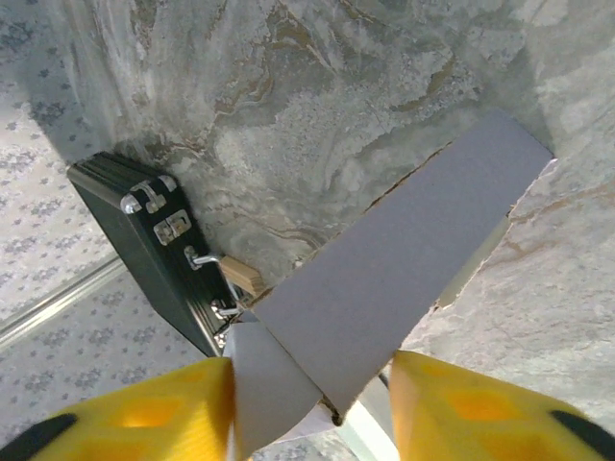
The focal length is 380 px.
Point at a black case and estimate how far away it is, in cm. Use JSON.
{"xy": [137, 204], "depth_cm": 39.3}
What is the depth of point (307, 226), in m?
0.295
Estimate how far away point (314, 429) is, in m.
0.085
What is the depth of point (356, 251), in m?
0.098
